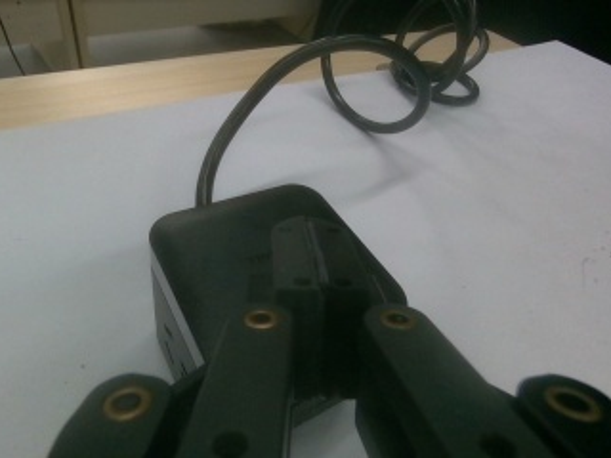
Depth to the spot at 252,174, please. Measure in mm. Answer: Roughly 227 millimetres.
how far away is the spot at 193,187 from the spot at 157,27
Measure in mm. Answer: 1324 millimetres or so.
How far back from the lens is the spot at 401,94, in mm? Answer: Roughly 338 millimetres from the viewpoint.
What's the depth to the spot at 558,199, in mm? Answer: Depth: 278 millimetres.
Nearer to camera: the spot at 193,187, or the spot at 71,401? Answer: The closer one is the spot at 71,401.
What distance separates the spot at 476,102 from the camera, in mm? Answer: It's about 357 millimetres away.
